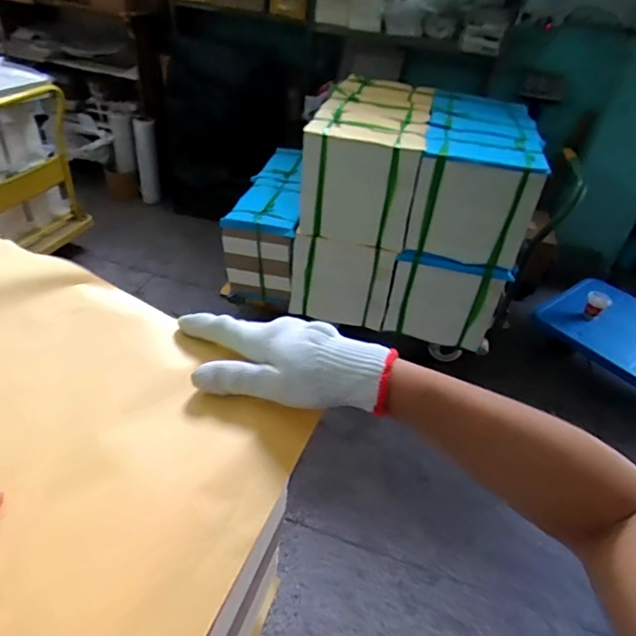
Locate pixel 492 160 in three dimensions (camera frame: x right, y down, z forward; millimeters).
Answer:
(536, -485, 1480)

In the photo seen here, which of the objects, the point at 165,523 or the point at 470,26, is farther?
the point at 470,26

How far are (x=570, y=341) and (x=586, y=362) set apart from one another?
0.374ft

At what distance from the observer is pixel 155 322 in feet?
1.36

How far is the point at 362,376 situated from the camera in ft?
1.10

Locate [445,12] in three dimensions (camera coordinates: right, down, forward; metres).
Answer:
(0.566, -1.355, 2.137)

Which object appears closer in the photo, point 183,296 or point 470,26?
point 470,26

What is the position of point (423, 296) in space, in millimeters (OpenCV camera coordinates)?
(383, -77, 1751)

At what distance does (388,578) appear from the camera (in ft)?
4.70

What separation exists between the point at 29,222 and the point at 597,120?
8.793 ft

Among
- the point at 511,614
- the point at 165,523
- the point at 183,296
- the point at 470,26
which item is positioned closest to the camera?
the point at 165,523

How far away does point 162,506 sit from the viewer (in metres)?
0.29

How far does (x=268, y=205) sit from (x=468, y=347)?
0.95 metres

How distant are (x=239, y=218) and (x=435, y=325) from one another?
826 millimetres

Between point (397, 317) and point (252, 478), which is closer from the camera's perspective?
point (252, 478)

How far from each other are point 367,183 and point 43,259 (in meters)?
1.27

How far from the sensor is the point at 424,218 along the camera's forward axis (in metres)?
1.60

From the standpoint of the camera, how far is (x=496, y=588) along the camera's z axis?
4.625 feet

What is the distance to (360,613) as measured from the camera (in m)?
1.36

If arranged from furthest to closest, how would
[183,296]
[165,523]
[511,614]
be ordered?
[183,296]
[511,614]
[165,523]

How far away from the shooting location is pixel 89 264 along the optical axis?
7.533ft

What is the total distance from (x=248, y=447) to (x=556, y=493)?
218 millimetres

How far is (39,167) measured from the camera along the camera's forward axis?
217.1 cm
